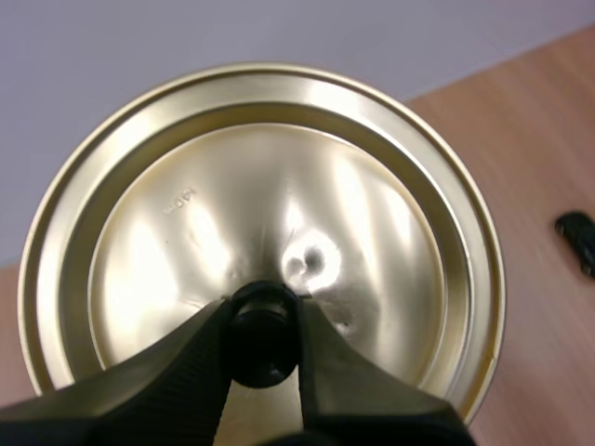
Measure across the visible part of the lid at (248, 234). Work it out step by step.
Physical size ≈ 19.0 cm
Edges: (34, 220), (499, 251)
Apparent size = √((499 − 34)² + (251 − 220)²) = 466 px
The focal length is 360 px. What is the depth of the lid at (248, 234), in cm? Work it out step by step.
Distance = focal length × physical size / apparent size = 360 × 19.0 / 466 = 14.7 cm
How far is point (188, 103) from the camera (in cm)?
15.3
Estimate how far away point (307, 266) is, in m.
0.161
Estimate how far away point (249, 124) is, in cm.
16.3
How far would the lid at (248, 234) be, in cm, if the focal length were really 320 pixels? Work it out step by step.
Distance = focal length × physical size / apparent size = 320 × 19.0 / 466 = 13.0 cm
